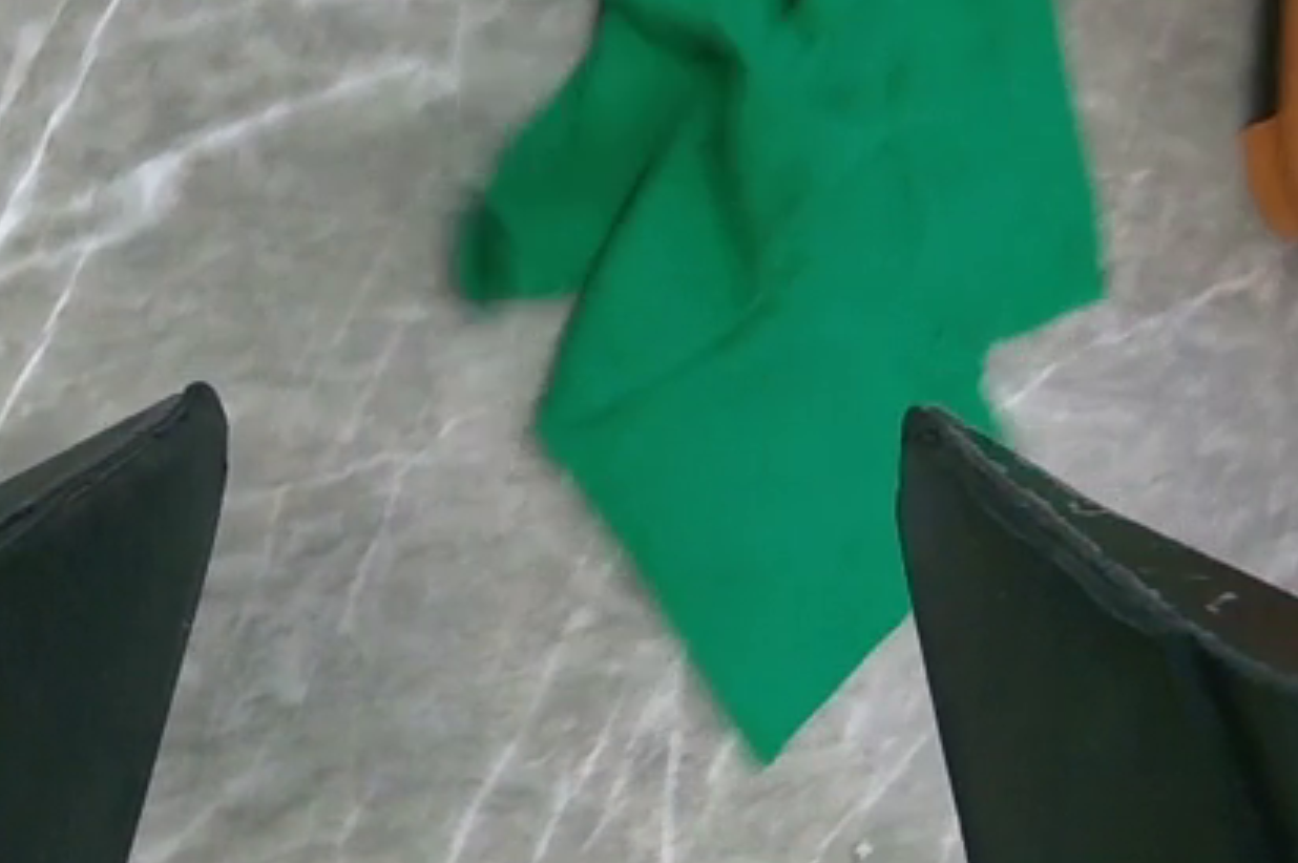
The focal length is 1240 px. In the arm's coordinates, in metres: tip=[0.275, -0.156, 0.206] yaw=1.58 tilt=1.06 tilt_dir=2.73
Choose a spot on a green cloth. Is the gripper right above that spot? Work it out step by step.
Green cloth: at (795, 187)
Where the gripper would land: (131, 373)
Error right in the picture ≈ 0.209 m
Error up in the picture ≈ 0.060 m
Picture right, in the arm's axes = (cos(yaw), sin(yaw)) = (cos(1.58), sin(1.58)) = (-0.009, 1.000)
Picture up, in the arm's axes = (-sin(yaw), cos(yaw)) = (-1.000, -0.009)
Move = error right × picture right + error up × picture up = 0.209 × (-0.009, 1.000) + 0.060 × (-1.000, -0.009) = (-0.062, 0.208) m
Target = tip + move = (0.275, -0.156) + (-0.062, 0.208) = (0.213, 0.052) m
Length of the move = √((-0.062)² + 0.208²) = 0.217 m
Lined up (within 0.02 m)? 0.217 ≥ 0.02, so no
